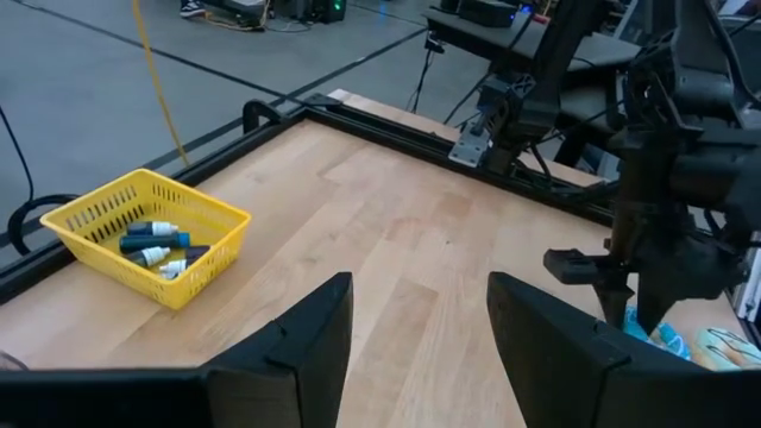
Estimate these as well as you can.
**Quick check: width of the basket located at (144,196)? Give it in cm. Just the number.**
15.3

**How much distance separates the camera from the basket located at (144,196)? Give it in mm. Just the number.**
434

